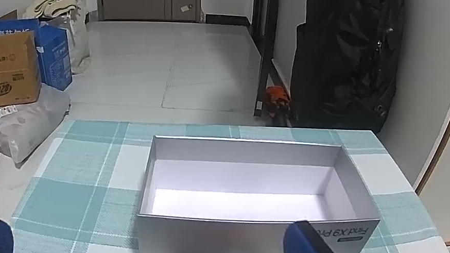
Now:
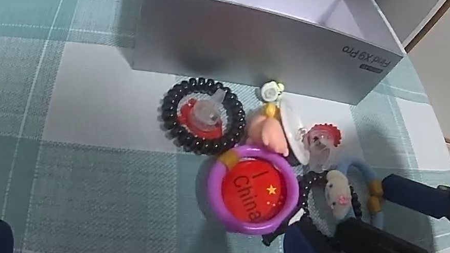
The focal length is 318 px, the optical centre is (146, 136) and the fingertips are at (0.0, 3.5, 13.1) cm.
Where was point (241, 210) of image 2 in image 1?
out of view
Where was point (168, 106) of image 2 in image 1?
out of view
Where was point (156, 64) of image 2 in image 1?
out of view
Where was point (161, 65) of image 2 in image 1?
out of view
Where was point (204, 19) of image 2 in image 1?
[190, 232]
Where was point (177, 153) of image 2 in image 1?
out of view
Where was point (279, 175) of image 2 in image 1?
out of view
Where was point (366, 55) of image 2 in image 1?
[340, 231]
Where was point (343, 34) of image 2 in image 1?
[315, 221]
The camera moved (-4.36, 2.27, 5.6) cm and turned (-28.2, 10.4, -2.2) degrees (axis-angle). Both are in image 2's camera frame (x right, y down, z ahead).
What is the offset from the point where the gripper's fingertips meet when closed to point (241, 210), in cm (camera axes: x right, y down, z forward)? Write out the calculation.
Same point in image 1: out of view, so can't triangulate
Estimated depth ≈ 15.8 cm
Right of the camera ≈ 4.9 cm
Down from the camera ≈ 3.9 cm
From the fingertips = (right, down, depth) - fingertips = (4.9, 3.9, 15.8) - (0.0, 3.5, 13.1) = (4.9, 0.4, 2.7) cm
Would the fingertips close on that exact spot? no
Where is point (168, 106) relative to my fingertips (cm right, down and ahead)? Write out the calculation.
Same point in image 1: out of view, so can't triangulate
Estimated depth ≈ 18.0 cm
Right of the camera = (x - centre x) * depth / focal length = (168 - 146) * 18.0 / 318 = 1.2 cm
Down from the camera = (y - centre y) * depth / focal length = (106 - 136) * 18.0 / 318 = -1.7 cm
From the fingertips = (right, down, depth) - fingertips = (1.2, -1.7, 18.0) - (0.0, 3.5, 13.1) = (1.2, -5.2, 4.9) cm
Would the fingertips close on that exact spot? no
